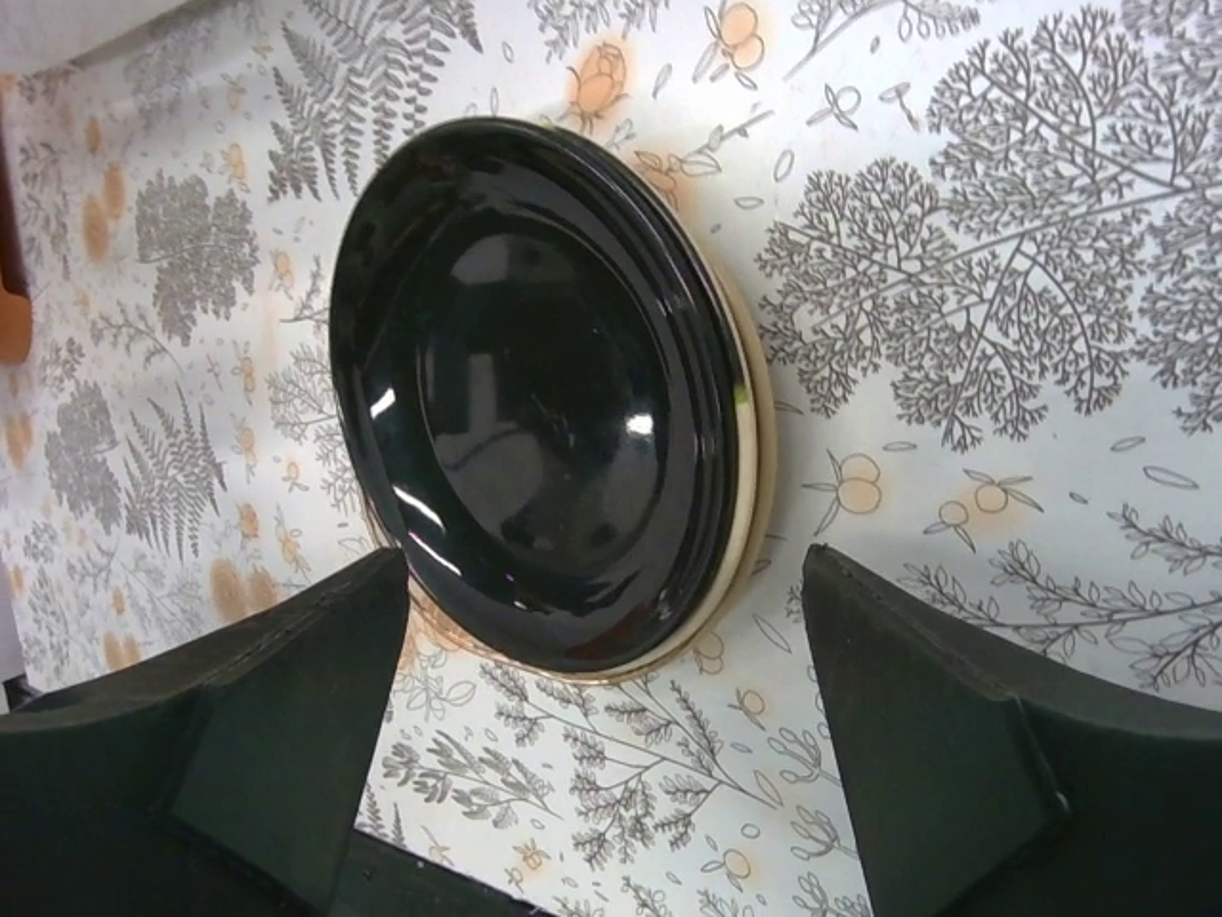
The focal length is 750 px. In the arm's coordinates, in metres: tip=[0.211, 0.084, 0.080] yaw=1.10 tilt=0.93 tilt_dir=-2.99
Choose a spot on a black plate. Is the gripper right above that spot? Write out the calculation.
Black plate: pixel (531, 363)
Going straight down, the gripper lands at: (689, 532)
Error right in the picture ≈ -0.057 m
Error up in the picture ≈ 0.037 m
Picture right, in the arm's axes = (cos(yaw), sin(yaw)) = (cos(1.10), sin(1.10)) = (0.454, 0.891)
Picture up, in the arm's axes = (-sin(yaw), cos(yaw)) = (-0.891, 0.454)
Move = error right × picture right + error up × picture up = -0.057 × (0.454, 0.891) + 0.037 × (-0.891, 0.454) = (-0.059, -0.034) m
Goal = tip + move = (0.211, 0.084) + (-0.059, -0.034) = (0.152, 0.050) m
Distance to move = √((-0.059)² + (-0.034)²) = 0.068 m
Lined up (within 0.02 m)? 0.068 ≥ 0.02, so no
